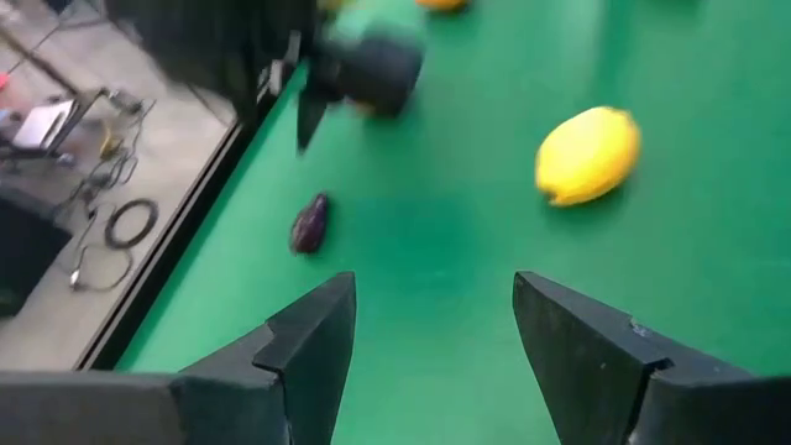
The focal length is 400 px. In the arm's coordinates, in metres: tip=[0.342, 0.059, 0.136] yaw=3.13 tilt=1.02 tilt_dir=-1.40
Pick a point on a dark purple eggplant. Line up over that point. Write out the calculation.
Dark purple eggplant: pixel (309, 228)
Where the gripper would land: (494, 409)
Gap right in the picture ≈ -0.119 m
Gap up in the picture ≈ 0.134 m
Picture right, in the arm's axes = (cos(yaw), sin(yaw)) = (cos(3.13), sin(3.13)) = (-1.000, 0.012)
Picture up, in the arm's axes = (-sin(yaw), cos(yaw)) = (-0.012, -1.000)
Move = gap right × picture right + gap up × picture up = -0.119 × (-1.000, 0.012) + 0.134 × (-0.012, -1.000) = (0.117, -0.135) m
Target = tip + move = (0.342, 0.059) + (0.117, -0.135) = (0.459, -0.076) m
Distance to move = √(0.117² + (-0.135)²) = 0.179 m
Lined up already (within 0.02 m)? 0.179 ≥ 0.02, so no
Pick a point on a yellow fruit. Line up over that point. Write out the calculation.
Yellow fruit: pixel (588, 150)
Where the gripper would land: (494, 409)
Gap right in the picture ≈ 0.078 m
Gap up in the picture ≈ 0.124 m
Picture right, in the arm's axes = (cos(yaw), sin(yaw)) = (cos(3.13), sin(3.13)) = (-1.000, 0.012)
Picture up, in the arm's axes = (-sin(yaw), cos(yaw)) = (-0.012, -1.000)
Move = gap right × picture right + gap up × picture up = 0.078 × (-1.000, 0.012) + 0.124 × (-0.012, -1.000) = (-0.079, -0.123) m
Target = tip + move = (0.342, 0.059) + (-0.079, -0.123) = (0.263, -0.064) m
Distance to move = √((-0.079)² + (-0.123)²) = 0.146 m
Lined up already (within 0.02 m)? 0.146 ≥ 0.02, so no
